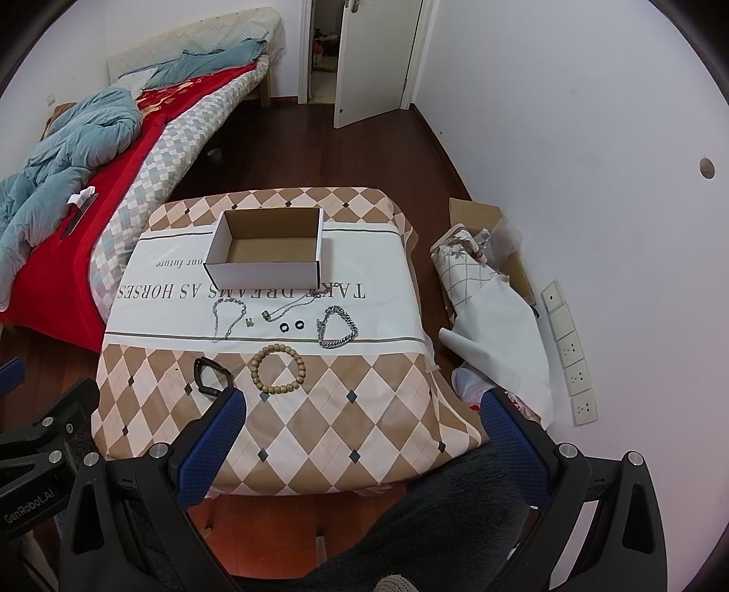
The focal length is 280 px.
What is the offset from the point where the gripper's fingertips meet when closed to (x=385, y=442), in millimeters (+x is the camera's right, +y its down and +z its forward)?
(29, 142, 217)

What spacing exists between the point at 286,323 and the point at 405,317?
18.6 cm

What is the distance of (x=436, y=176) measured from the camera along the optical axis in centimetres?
144.3

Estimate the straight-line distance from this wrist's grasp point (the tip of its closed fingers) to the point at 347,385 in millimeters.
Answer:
262

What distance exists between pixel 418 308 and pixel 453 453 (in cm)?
24.5

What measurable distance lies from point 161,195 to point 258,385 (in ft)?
2.053

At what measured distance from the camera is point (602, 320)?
539mm

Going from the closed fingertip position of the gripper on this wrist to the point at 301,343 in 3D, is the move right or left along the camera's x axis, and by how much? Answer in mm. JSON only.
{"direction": "left", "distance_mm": 91}

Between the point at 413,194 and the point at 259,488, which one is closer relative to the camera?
the point at 259,488

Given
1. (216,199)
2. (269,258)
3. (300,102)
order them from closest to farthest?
(269,258) < (216,199) < (300,102)

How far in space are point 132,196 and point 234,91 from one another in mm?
918

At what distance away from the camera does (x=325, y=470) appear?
1.047 ft

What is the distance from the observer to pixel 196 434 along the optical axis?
0.234ft

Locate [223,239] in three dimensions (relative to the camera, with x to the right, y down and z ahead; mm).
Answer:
(-244, -122, 437)

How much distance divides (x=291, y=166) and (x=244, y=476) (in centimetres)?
145.8

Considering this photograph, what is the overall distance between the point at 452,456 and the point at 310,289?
1.110 feet

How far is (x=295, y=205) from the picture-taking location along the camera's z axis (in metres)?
0.545

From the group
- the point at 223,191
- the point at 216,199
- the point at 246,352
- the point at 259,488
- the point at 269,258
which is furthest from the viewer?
the point at 223,191

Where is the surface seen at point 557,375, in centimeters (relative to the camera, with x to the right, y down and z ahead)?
(59.7, 20.3, 69.4)

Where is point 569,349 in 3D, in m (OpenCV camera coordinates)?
(0.607, 0.116, 0.655)

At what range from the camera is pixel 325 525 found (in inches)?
23.89

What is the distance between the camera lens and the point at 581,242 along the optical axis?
23.74 inches

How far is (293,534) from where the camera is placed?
579 mm

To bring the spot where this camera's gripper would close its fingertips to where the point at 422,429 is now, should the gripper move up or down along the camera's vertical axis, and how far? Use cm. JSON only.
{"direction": "down", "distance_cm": 12.6}

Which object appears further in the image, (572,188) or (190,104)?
(190,104)

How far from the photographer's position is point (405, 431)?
35.3 cm
